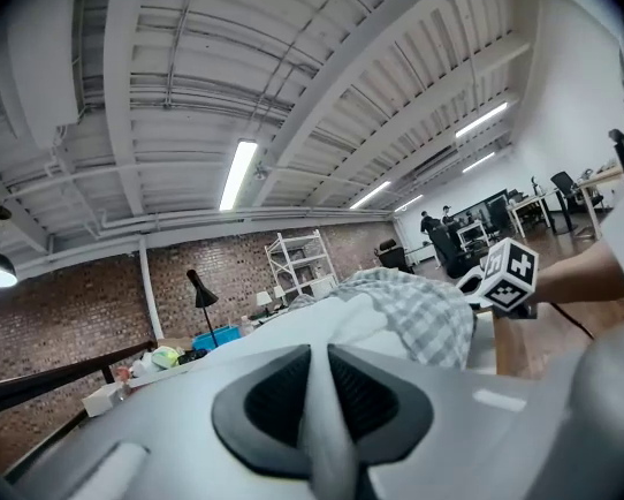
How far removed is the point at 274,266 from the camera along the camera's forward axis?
11.027 ft

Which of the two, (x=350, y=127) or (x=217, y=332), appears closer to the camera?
(x=217, y=332)

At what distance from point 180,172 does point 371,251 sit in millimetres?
5114

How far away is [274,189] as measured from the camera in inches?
129.57

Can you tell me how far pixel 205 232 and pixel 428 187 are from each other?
19.565 ft

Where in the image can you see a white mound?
(335, 313)

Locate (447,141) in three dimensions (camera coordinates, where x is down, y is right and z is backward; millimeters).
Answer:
(-2449, 2970, -2946)

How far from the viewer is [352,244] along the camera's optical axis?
497.9cm

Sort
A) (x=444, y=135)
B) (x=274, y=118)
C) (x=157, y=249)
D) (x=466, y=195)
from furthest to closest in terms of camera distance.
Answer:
(x=466, y=195), (x=444, y=135), (x=157, y=249), (x=274, y=118)

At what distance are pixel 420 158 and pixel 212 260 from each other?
4876mm

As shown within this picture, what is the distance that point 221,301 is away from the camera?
257.0 centimetres

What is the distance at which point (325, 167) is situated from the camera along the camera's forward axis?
322.8cm

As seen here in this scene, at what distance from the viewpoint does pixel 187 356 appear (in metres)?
0.582

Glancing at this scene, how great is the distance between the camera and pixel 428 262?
4.858 meters

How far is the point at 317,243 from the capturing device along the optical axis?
4118mm

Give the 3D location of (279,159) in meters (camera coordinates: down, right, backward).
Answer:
(-1.196, -0.430, -2.151)

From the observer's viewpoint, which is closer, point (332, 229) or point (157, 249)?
point (157, 249)

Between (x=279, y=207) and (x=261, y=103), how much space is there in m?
1.959
